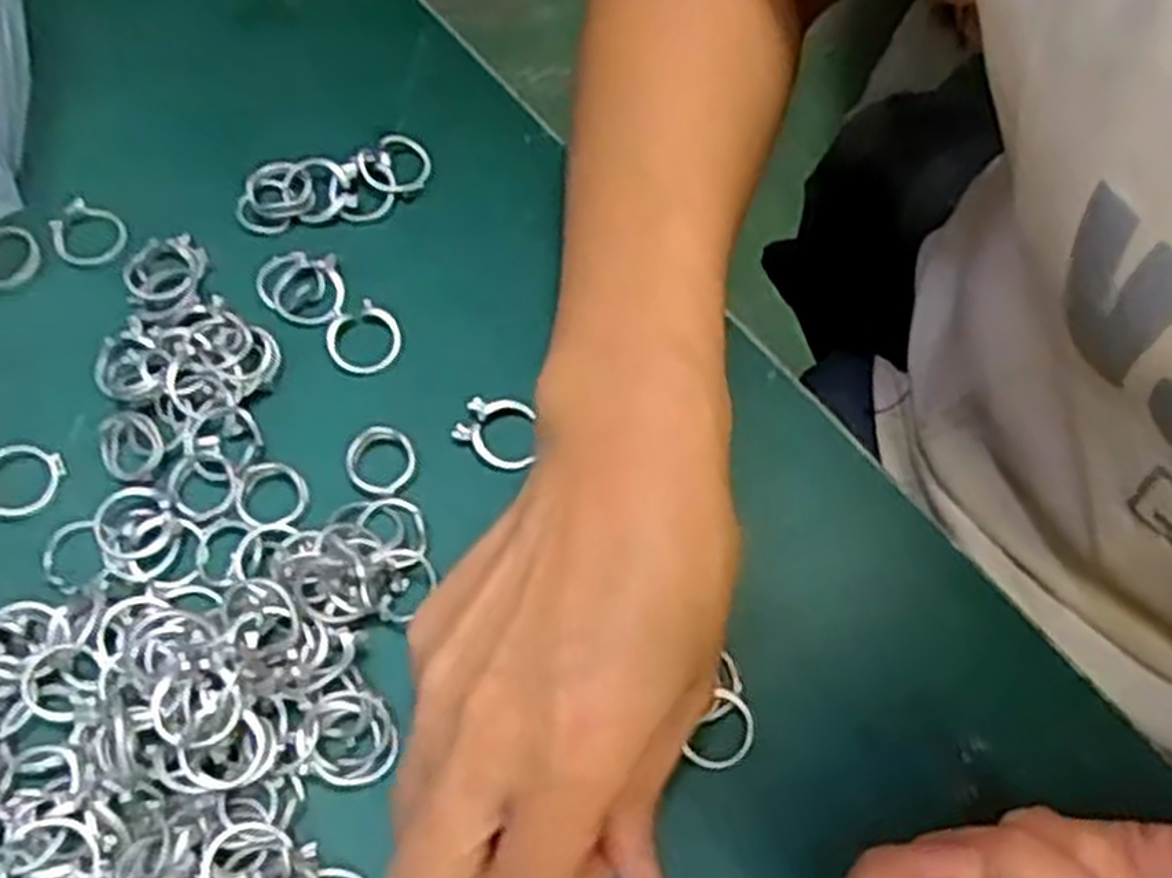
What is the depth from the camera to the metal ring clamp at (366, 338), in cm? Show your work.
Opposite edges: (323, 338), (403, 338)
True size across the view ≈ 2.4 cm
Size in the image = 403 - 323 = 80 px
Focal length ≈ 1080 px
Distance from the camera = focal length * true size / size in the image = 1080 * 2.4 / 80 = 32.4 cm
